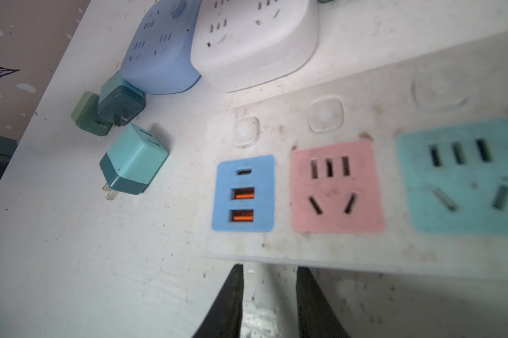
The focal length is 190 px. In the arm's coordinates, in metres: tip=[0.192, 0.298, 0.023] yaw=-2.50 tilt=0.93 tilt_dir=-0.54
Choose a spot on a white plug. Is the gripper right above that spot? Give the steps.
White plug: pixel (256, 36)
Where the gripper would land: (280, 269)
Error right in the image ~ 0.001 m
Error up in the image ~ 0.129 m
Image right, in the arm's axes = (cos(yaw), sin(yaw)) = (cos(-2.50), sin(-2.50)) = (-0.801, -0.598)
Image up, in the arm's axes = (-sin(yaw), cos(yaw)) = (0.598, -0.801)
Move = error right * image right + error up * image up = 0.001 * (-0.801, -0.598) + 0.129 * (0.598, -0.801) = (0.076, -0.104) m
Target = tip + move = (0.192, 0.298) + (0.076, -0.104) = (0.268, 0.194) m
Length of the move = sqrt(0.076**2 + (-0.104)**2) = 0.129 m
Lined up (within 0.02 m)? 0.129 >= 0.02, so no
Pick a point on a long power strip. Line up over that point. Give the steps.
Long power strip: pixel (430, 201)
Where the gripper would land: (280, 269)
Error right in the image ~ 0.069 m
Error up in the image ~ 0.025 m
Image right, in the arm's axes = (cos(yaw), sin(yaw)) = (cos(-2.50), sin(-2.50)) = (-0.801, -0.598)
Image up, in the arm's axes = (-sin(yaw), cos(yaw)) = (0.598, -0.801)
Move = error right * image right + error up * image up = 0.069 * (-0.801, -0.598) + 0.025 * (0.598, -0.801) = (-0.040, -0.061) m
Target = tip + move = (0.192, 0.298) + (-0.040, -0.061) = (0.152, 0.237) m
Length of the move = sqrt((-0.040)**2 + (-0.061)**2) = 0.073 m
Lined up to begin with (within 0.02 m)? 0.073 >= 0.02, so no
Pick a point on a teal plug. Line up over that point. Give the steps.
Teal plug: pixel (131, 163)
Where the gripper would land: (280, 269)
Error right in the image ~ -0.115 m
Error up in the image ~ 0.068 m
Image right, in the arm's axes = (cos(yaw), sin(yaw)) = (cos(-2.50), sin(-2.50)) = (-0.801, -0.598)
Image up, in the arm's axes = (-sin(yaw), cos(yaw)) = (0.598, -0.801)
Move = error right * image right + error up * image up = -0.115 * (-0.801, -0.598) + 0.068 * (0.598, -0.801) = (0.133, 0.014) m
Target = tip + move = (0.192, 0.298) + (0.133, 0.014) = (0.325, 0.312) m
Length of the move = sqrt(0.133**2 + 0.014**2) = 0.134 m
Lined up to begin with (within 0.02 m)? 0.134 >= 0.02, so no
